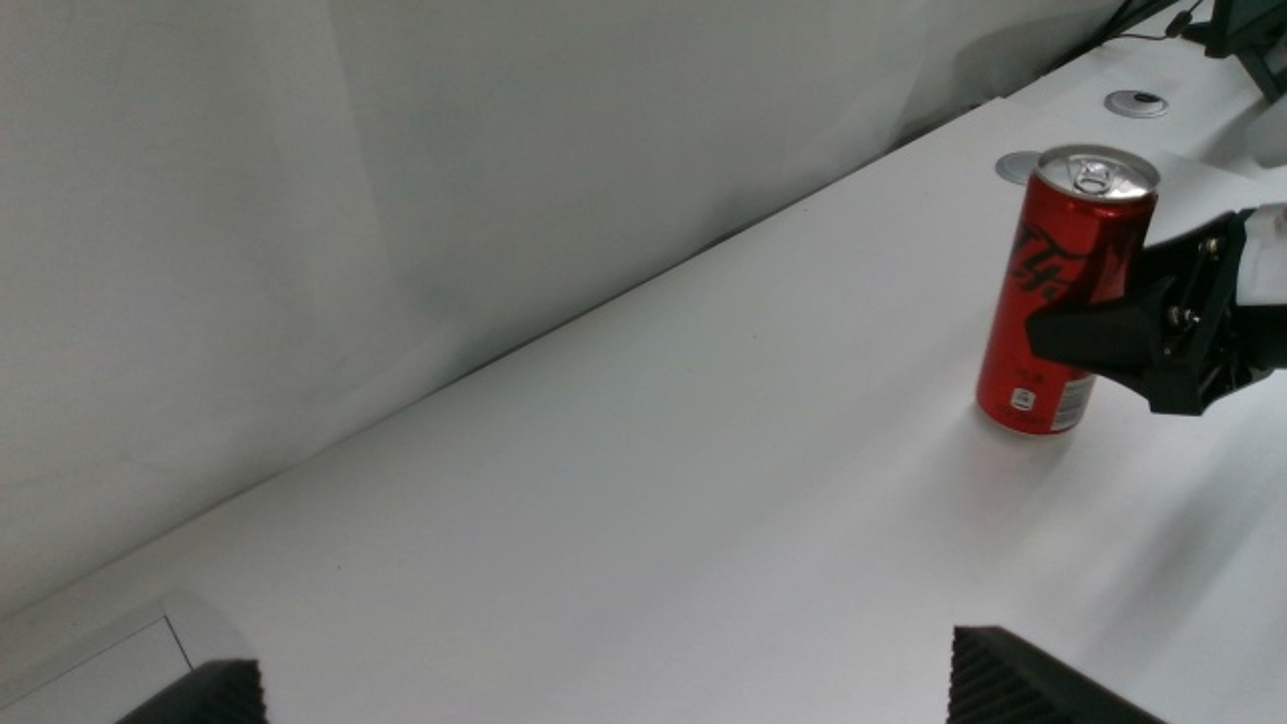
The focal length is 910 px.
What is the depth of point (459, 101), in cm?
44.2
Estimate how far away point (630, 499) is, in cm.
46.3
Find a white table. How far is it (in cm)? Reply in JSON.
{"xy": [664, 483], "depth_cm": 46.7}
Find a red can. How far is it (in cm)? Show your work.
Position in the image: (1056, 292)
Edges: (1023, 431), (1104, 147)
Apparent size = √((1104 − 1023)² + (431 − 147)²) = 295 px
Actual size ≈ 14.3 cm
Depth = focal length × actual size / apparent size = 910 × 14.3 / 295 = 44.1 cm
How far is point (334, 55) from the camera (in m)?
0.387
